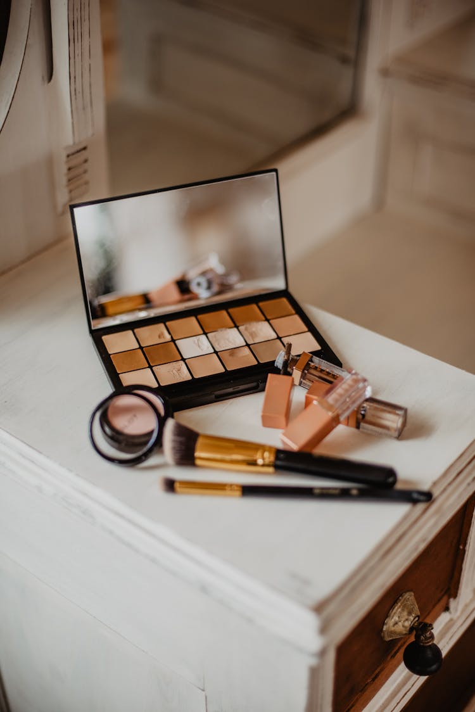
**Question:** What's the distance from my viewpoint to the large powder brush at (263, 458) (cm)? Digits only.
**Answer:** 76.6

**Question:** What's the distance from my viewpoint to the lipstick tube at (325, 377) (cm)? Digits only.
**Answer:** 82.5

**Question:** What's the distance from my viewpoint to the peach lipstick tube at (326, 412) (cm)? Digits only.
**Answer:** 78.6

